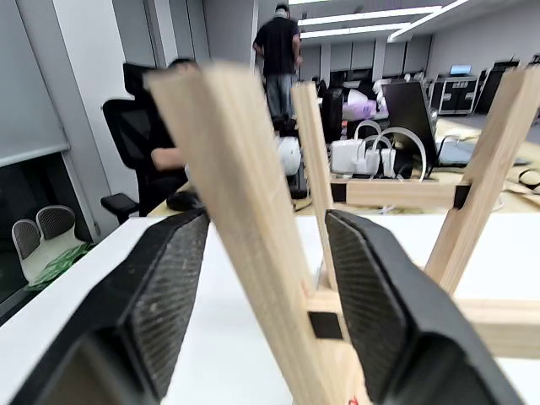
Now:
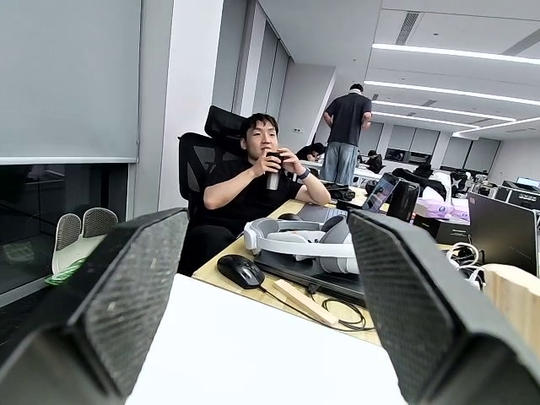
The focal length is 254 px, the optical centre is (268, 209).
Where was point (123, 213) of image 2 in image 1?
[76, 205]
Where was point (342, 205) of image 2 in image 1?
[286, 134]
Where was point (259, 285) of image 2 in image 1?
hidden
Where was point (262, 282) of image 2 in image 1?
hidden
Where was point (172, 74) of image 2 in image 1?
[69, 41]
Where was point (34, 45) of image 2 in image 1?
out of view
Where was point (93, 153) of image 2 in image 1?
[18, 150]
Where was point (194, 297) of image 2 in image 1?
hidden
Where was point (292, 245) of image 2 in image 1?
hidden
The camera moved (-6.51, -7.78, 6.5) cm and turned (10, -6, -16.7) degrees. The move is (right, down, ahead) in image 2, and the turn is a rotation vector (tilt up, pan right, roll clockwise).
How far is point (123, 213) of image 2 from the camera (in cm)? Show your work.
Match in image 1: (76, 205)
Lens distortion: small
Without the rotation = (76, 205) rotated by (-10, 6, 16.7) degrees = (118, 200)
Shift in y = 200 - 213 = -13 px
Pixels from centre = 200 - 209 = -9 px
Depth = (focal length * move down - pixels from centre * move ahead) / shift = (254 * (-7.78) - (-9) * 6.5) / (-13) = (-1976.12 - (-58.5)) / (-13) = -1917.62 / (-13) = 147.5 cm
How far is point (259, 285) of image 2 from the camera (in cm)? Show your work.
Match in image 1: hidden, so can't triangulate
Depth ≈ 49.0 cm
